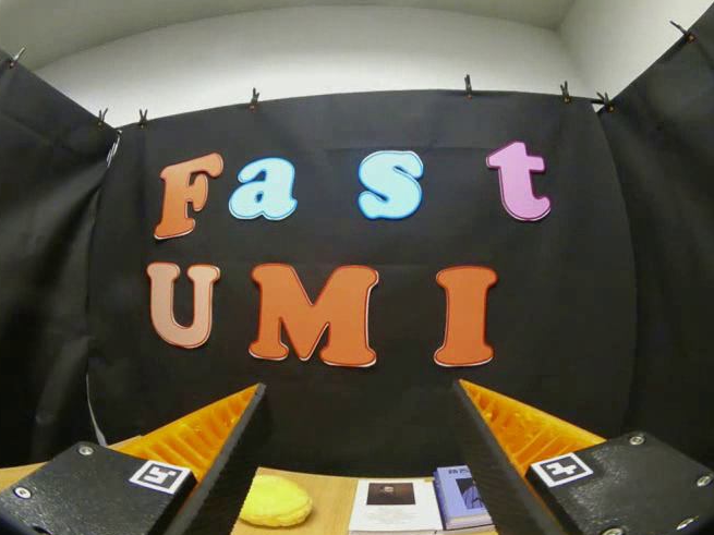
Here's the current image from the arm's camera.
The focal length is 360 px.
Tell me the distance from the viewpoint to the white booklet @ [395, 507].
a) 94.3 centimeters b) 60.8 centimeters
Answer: b
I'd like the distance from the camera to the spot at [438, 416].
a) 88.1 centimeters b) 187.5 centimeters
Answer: a
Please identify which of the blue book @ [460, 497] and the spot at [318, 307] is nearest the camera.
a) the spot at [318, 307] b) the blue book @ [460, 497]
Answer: b
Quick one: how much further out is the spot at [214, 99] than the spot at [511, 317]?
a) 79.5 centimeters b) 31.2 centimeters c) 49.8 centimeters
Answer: a
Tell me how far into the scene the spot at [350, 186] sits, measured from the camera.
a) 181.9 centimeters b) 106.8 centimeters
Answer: b
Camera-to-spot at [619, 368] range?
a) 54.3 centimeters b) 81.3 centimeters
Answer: b
